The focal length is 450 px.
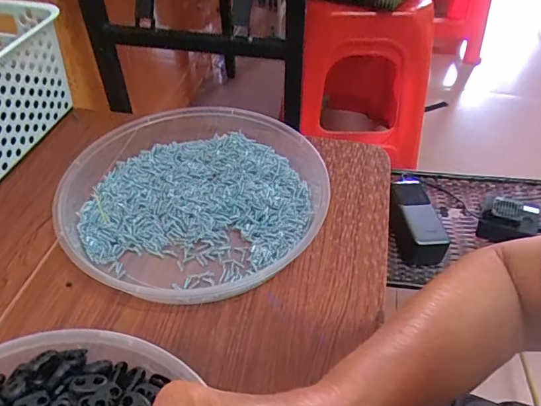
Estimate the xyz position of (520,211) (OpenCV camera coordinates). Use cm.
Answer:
(36.9, 1.3, 66.1)

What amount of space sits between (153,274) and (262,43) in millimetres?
523

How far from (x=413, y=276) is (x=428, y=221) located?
0.332 feet

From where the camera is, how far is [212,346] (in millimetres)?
329

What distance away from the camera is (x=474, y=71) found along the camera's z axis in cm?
206.9

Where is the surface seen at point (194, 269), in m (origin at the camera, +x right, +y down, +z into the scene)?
(-0.063, 0.055, 0.373)

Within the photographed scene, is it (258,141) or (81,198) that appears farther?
(258,141)

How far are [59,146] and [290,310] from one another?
352 mm

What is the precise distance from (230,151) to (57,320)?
0.23 m

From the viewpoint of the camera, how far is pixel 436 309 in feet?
0.90

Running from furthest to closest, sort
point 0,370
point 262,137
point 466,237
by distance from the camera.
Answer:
1. point 466,237
2. point 262,137
3. point 0,370

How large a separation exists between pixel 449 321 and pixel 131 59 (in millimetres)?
1376

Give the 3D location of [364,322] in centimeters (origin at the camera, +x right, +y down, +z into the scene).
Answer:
(7.3, 9.2, 34.6)

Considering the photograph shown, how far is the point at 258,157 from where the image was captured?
46.6cm

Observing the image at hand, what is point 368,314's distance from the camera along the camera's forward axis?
352mm

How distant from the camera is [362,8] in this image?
3.385 feet

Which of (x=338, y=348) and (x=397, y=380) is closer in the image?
(x=397, y=380)

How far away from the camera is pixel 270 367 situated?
1.041 feet

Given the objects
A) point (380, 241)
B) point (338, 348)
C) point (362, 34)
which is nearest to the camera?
point (338, 348)

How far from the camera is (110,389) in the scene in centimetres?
26.3

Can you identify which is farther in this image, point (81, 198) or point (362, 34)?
point (362, 34)

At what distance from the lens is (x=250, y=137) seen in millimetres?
500

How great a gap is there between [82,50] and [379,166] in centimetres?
64.9
